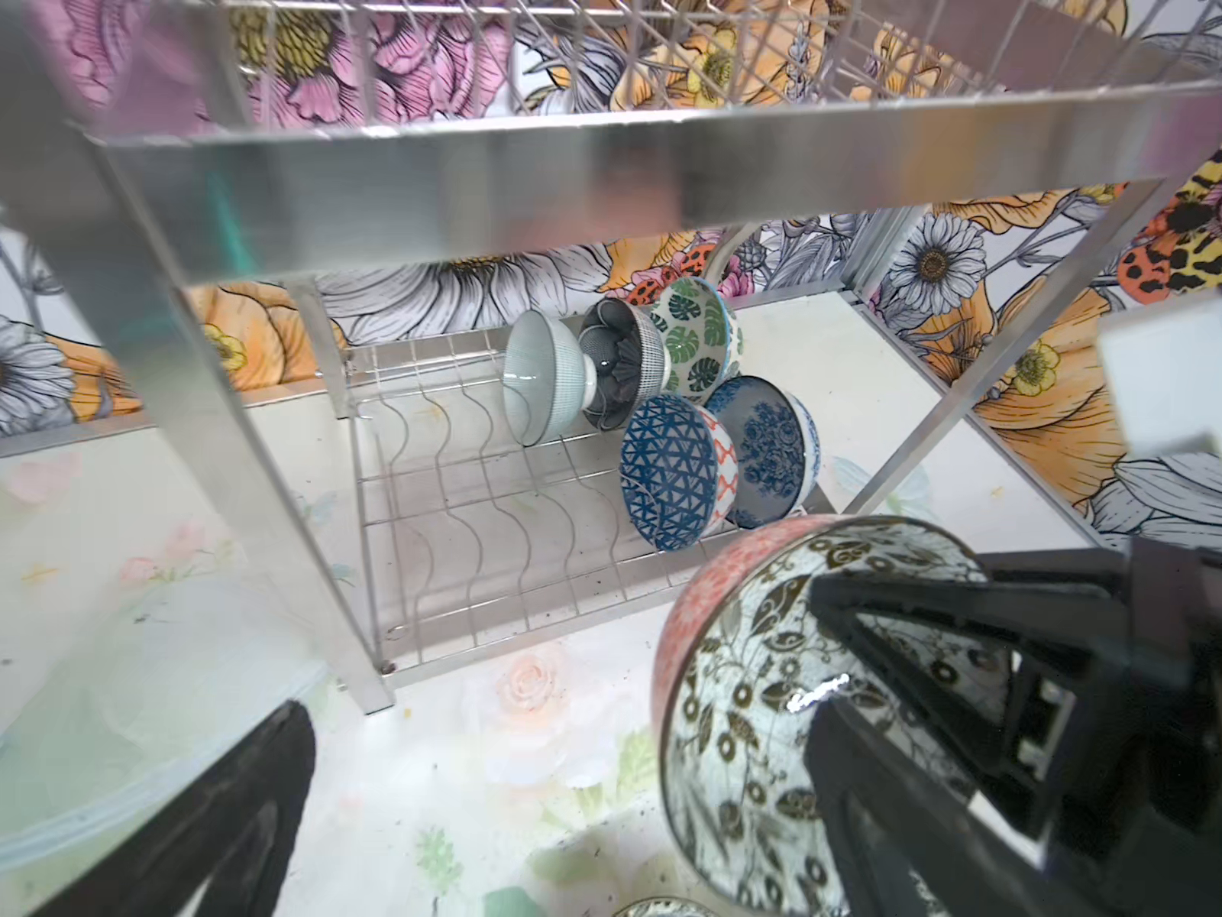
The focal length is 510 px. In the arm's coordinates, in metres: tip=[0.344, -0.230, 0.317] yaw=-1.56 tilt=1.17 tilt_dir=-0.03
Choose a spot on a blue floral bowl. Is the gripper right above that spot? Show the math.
Blue floral bowl: pixel (764, 418)
Spot straight below the gripper: (514, 861)
Offset right in the picture ≈ 0.200 m
Offset up in the picture ≈ 0.287 m
Picture right, in the arm's axes = (cos(yaw), sin(yaw)) = (cos(-1.56), sin(-1.56)) = (0.011, -1.000)
Picture up, in the arm's axes = (-sin(yaw), cos(yaw)) = (1.000, 0.011)
Move = offset right × picture right + offset up × picture up = 0.200 × (0.011, -1.000) + 0.287 × (1.000, 0.011) = (0.289, -0.197) m
Goal = tip + move = (0.344, -0.230) + (0.289, -0.197) = (0.633, -0.427) m
Length of the move = √(0.289² + (-0.197)²) = 0.350 m
Lined up (within 0.02 m)? 0.350 ≥ 0.02, so no
